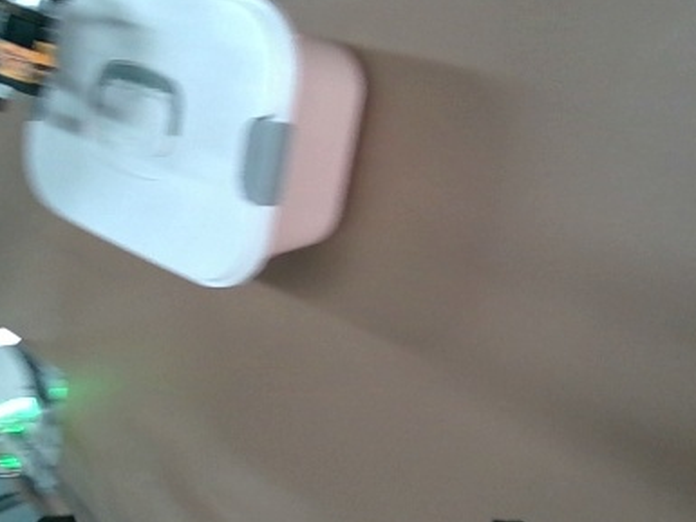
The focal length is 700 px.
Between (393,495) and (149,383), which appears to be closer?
(393,495)

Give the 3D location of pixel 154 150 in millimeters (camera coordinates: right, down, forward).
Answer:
(-170, -97, 613)

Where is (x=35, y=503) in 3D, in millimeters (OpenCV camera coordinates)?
(-503, 390, 1099)

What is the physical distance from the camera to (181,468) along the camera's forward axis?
88.8 centimetres

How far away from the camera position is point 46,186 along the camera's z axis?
0.717 m

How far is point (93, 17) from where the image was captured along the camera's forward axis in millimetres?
640

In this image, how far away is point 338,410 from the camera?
2.383ft

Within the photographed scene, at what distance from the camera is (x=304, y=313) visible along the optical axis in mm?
737

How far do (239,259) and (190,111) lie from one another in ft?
0.425

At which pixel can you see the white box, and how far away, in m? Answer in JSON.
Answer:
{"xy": [188, 118], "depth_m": 0.583}

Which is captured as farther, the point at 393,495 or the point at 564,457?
the point at 393,495

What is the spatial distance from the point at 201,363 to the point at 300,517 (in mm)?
216

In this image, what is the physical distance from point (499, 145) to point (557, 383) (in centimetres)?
20.6

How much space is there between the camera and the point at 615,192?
0.543m

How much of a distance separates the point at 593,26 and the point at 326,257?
324 mm

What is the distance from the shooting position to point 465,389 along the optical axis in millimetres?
638

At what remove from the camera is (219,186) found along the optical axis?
0.576 meters
